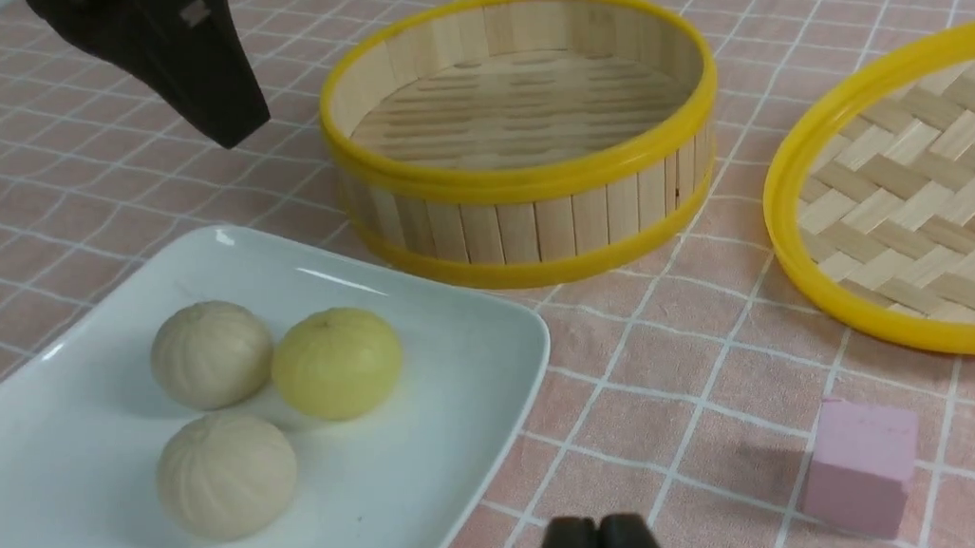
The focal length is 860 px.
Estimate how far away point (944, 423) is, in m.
0.359
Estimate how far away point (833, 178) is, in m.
0.476
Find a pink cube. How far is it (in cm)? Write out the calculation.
Pixel: (859, 476)
Opposite edges: (848, 530), (874, 405)
Size in the image = sqrt((874 - 848)**2 + (530 - 405)**2) = 128 px
True size ~ 4.8 cm
Depth = focal length * true size / size in the image = 860 * 4.8 / 128 = 32.2 cm
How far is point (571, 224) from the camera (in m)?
0.430
